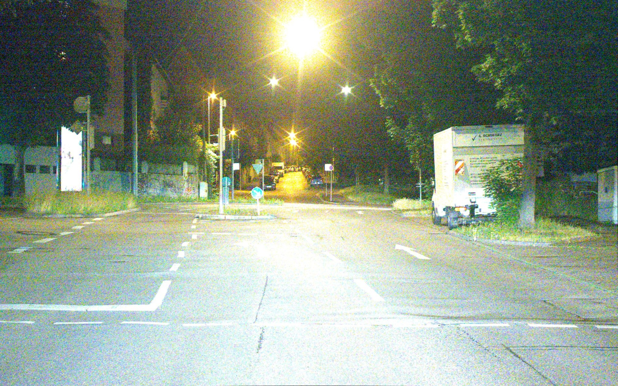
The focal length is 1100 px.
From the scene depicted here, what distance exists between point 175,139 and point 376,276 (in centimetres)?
6042

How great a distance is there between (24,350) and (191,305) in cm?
372

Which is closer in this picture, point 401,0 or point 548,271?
point 548,271

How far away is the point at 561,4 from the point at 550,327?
19240 millimetres

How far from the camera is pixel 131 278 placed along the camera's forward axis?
16.6 m

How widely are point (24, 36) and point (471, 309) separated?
1579 inches

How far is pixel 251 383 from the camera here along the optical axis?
8216 mm

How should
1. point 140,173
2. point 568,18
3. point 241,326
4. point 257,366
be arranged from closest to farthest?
1. point 257,366
2. point 241,326
3. point 568,18
4. point 140,173

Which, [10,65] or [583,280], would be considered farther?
[10,65]

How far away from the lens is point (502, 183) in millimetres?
29249

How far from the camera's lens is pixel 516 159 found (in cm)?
3153

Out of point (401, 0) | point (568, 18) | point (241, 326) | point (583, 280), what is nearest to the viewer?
point (241, 326)

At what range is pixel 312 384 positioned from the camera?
8237 millimetres

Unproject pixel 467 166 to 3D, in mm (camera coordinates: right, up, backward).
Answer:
(4591, 650, -31508)

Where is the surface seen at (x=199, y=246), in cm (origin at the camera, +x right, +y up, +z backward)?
(-230, -123, -2355)

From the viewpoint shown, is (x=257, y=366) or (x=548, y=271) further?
(x=548, y=271)

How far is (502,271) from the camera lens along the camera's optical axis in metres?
18.8

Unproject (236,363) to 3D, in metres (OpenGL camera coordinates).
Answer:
(-0.59, -1.45, -9.16)

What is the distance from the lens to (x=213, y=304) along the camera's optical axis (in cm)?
1335

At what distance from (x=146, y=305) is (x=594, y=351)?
17.9ft

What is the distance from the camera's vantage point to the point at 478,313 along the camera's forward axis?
12825mm

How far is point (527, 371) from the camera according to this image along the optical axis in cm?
892

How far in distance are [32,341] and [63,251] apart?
38.5 ft
